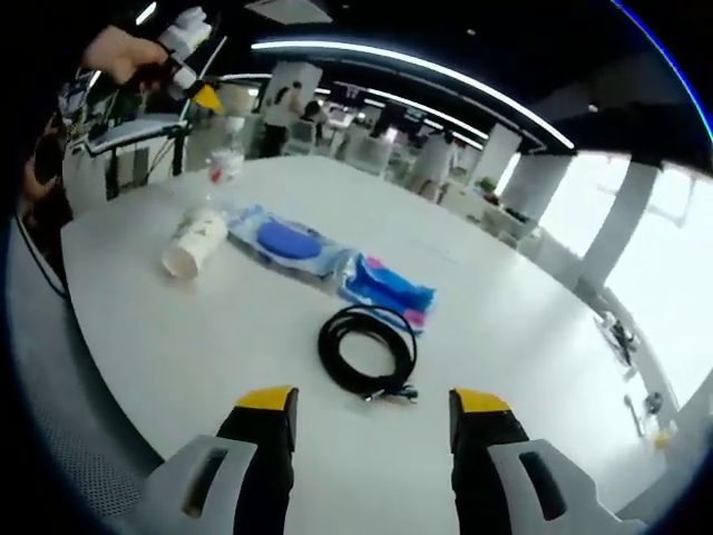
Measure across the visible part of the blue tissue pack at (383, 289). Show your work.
Physical size ≈ 13.0 cm
Endpoints: (344, 271), (427, 311)
Size in the image = √((427 - 344)² + (311 - 271)²) = 92 px
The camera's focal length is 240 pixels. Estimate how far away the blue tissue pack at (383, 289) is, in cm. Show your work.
Depth = focal length × physical size / size in the image = 240 × 13.0 / 92 = 33.9 cm
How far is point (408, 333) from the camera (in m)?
0.295
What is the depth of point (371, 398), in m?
0.190
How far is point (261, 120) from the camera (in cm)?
283.3
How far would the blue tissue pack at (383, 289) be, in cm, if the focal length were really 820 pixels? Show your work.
Depth = focal length × physical size / size in the image = 820 × 13.0 / 92 = 115.9 cm
